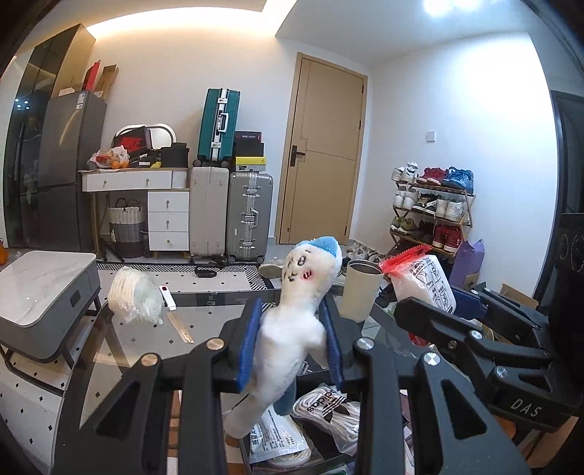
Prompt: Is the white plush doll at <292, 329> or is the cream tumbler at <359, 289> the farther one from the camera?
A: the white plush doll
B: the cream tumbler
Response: B: the cream tumbler

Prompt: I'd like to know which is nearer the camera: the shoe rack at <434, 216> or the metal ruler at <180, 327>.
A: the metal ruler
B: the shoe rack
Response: A: the metal ruler

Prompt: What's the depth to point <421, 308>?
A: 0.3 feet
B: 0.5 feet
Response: A: 0.3 feet

